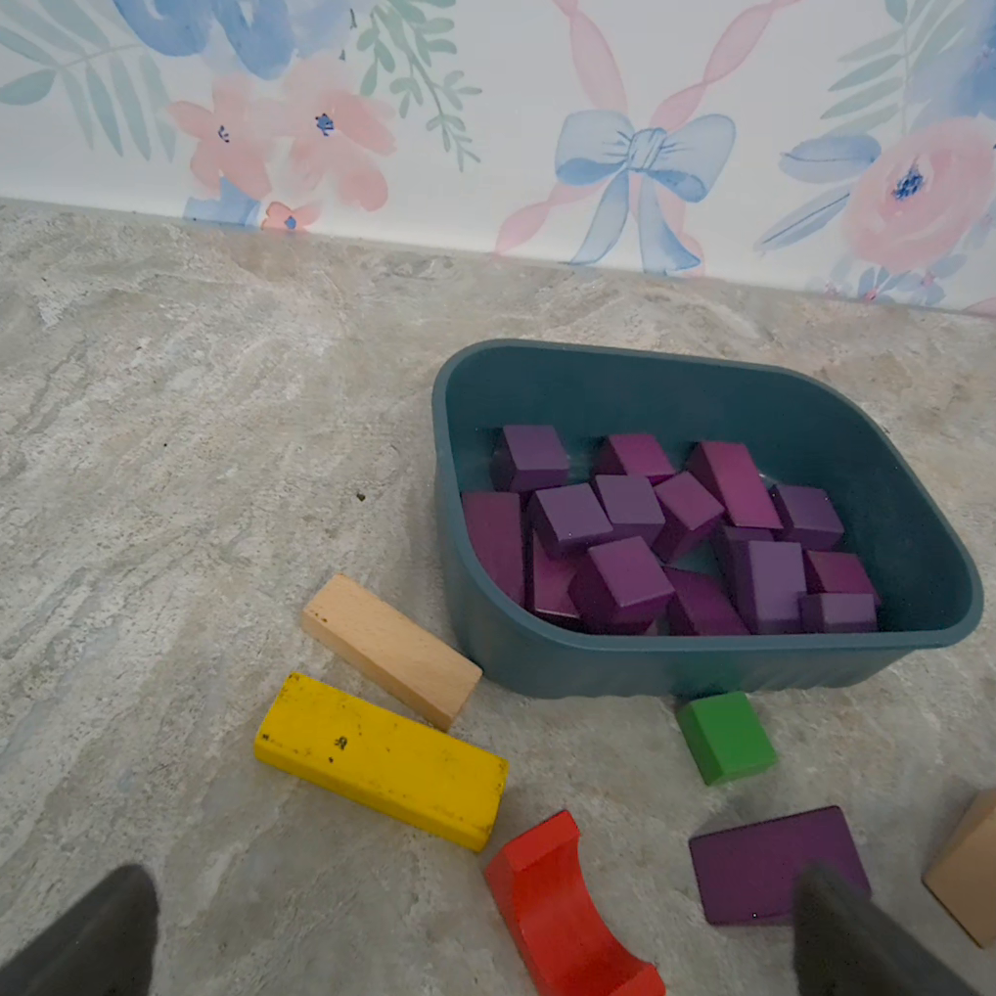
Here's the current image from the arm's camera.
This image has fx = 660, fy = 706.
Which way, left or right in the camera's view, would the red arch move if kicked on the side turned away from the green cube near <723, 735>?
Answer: Right
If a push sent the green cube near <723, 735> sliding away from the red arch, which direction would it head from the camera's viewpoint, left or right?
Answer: Right
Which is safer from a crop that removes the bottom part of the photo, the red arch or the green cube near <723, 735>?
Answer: The green cube
